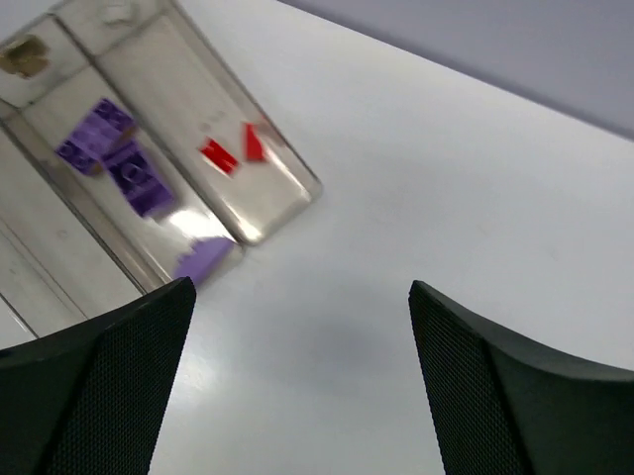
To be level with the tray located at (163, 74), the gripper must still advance 256 mm.
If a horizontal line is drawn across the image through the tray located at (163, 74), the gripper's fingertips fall below it.
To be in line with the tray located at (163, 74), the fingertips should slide 135 mm left.
